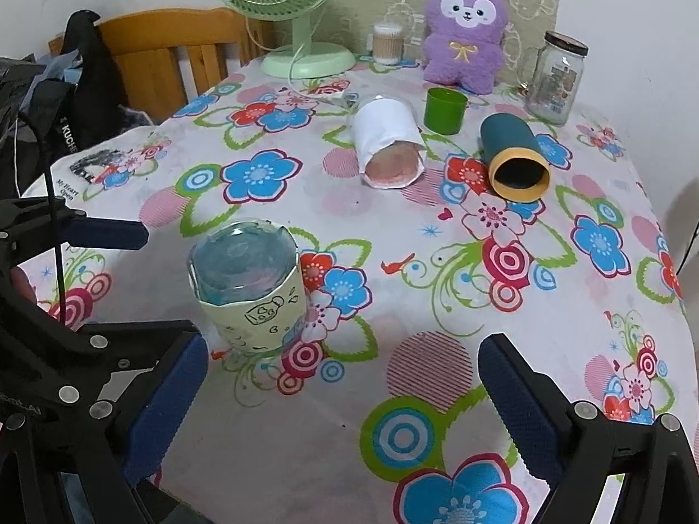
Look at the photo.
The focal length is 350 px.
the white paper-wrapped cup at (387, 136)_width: 6 centimetres.
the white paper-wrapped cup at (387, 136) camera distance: 29 centimetres.
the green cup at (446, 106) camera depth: 38 centimetres.
